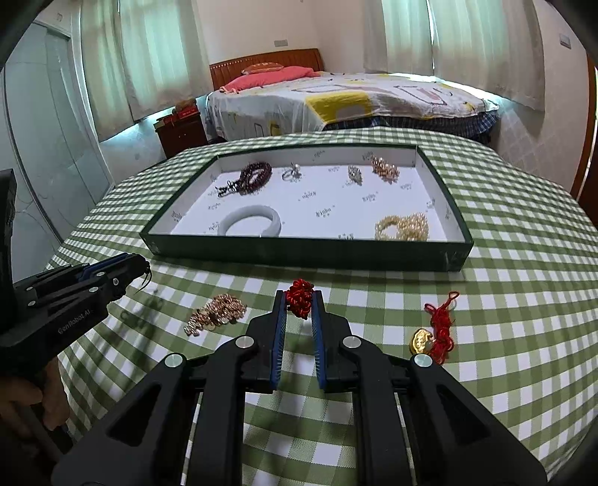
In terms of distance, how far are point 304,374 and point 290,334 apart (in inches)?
1.25

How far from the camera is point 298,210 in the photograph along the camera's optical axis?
25.7cm

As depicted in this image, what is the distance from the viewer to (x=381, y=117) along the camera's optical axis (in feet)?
2.06

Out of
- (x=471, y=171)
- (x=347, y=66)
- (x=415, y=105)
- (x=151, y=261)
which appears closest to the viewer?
(x=151, y=261)

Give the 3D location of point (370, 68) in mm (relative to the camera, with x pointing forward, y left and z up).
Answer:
(1639, -663, 1618)

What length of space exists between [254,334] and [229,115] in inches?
59.17

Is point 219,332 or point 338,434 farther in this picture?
point 219,332

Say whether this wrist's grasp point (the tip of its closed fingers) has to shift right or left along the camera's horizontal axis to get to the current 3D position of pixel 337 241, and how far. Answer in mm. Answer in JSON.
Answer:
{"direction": "right", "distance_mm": 26}

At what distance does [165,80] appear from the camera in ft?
5.24

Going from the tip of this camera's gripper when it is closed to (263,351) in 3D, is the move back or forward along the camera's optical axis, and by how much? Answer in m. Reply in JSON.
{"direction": "back", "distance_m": 0.057}

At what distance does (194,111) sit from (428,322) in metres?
2.31

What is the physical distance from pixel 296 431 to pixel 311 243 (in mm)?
131

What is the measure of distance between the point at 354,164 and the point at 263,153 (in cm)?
14.3

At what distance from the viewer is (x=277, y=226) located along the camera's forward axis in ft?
0.76

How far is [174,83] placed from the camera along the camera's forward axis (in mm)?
1669

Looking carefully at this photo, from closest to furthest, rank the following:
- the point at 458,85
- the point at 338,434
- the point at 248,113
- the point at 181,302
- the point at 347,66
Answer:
the point at 338,434 < the point at 181,302 < the point at 248,113 < the point at 458,85 < the point at 347,66

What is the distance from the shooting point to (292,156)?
1.108 feet

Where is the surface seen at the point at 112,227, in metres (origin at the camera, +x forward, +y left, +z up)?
(0.324, 0.348, 0.026)

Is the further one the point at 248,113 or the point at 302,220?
the point at 248,113

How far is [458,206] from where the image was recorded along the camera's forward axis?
0.750 ft

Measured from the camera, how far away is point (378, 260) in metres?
0.17

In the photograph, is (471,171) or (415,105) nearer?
(471,171)

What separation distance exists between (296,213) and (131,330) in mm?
214

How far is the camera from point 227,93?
1.70 meters

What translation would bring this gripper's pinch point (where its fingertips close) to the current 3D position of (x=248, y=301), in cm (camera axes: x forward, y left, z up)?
(4.9, 4.2, -1.2)

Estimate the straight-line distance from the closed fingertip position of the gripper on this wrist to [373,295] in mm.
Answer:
66

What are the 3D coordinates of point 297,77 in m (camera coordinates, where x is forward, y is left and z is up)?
(1.792, 0.016, 1.560)
